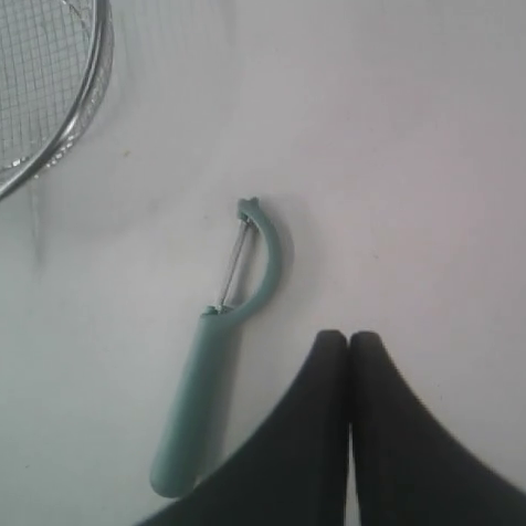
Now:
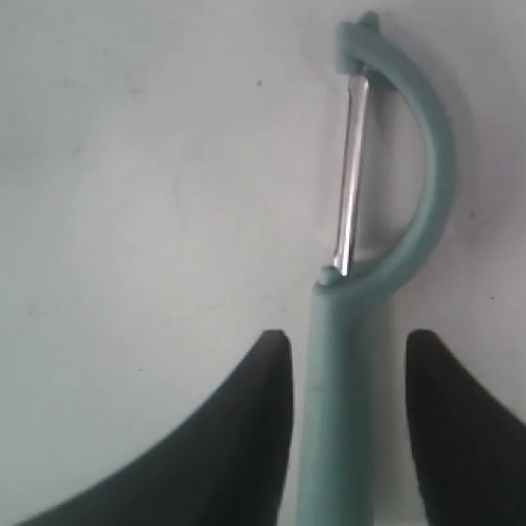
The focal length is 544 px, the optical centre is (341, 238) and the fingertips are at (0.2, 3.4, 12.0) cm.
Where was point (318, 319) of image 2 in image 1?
[199, 331]
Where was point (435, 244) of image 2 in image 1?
[264, 306]
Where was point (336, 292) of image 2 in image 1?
[206, 315]
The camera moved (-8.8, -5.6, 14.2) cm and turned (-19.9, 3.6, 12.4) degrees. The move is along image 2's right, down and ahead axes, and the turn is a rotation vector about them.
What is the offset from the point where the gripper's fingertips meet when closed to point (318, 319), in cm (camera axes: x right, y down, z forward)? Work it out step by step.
In image 1: (199, 331)
Lens distortion: small
Corrected for the turn = (199, 331) rotated by (19.9, -3.6, -12.4) degrees = (166, 174)
Shift in x = 166 - 318 = -152 px
Pixels from centre = 166 - 341 = -175 px
Depth = (focal length × move right - pixels from centre × move ahead) / shift = (544 × (-8.8) - (-175) × 14.2) / (-152) = (-4787.2 - (-2485)) / (-152) = -2302.2 / (-152) = 15.1 cm
Right of the camera = (x - centre x) × depth / focal length = (318 - 341) × 15.1 / 544 = -0.6 cm
Down from the camera = (y - centre y) × depth / focal length = (319 - 238) × 15.1 / 544 = 2.2 cm
From the fingertips = (right, down, depth) - fingertips = (-0.6, 2.2, 15.1) - (0.2, 3.4, 12.0) = (-0.8, -1.2, 3.1) cm
Is that point where the fingertips would close? no
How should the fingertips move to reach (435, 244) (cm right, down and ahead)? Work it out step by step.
In image 1: (264, 306)
Lens distortion: small
Corrected for the turn = (264, 306) rotated by (19.9, -3.6, -12.4) degrees = (224, 135)
Shift in x = 224 - 435 = -211 px
Pixels from centre = 224 - 341 = -117 px
Depth = (focal length × move right - pixels from centre × move ahead) / shift = (544 × (-8.8) - (-117) × 14.2) / (-211) = (-4787.2 - (-1661.4)) / (-211) = -3125.8 / (-211) = 14.8 cm
Right of the camera = (x - centre x) × depth / focal length = (435 - 341) × 14.8 / 544 = 2.6 cm
Down from the camera = (y - centre y) × depth / focal length = (244 - 238) × 14.8 / 544 = 0.2 cm
From the fingertips = (right, down, depth) - fingertips = (2.6, 0.2, 14.8) - (0.2, 3.4, 12.0) = (2.4, -3.2, 2.8) cm
Is that point where the fingertips would close? no
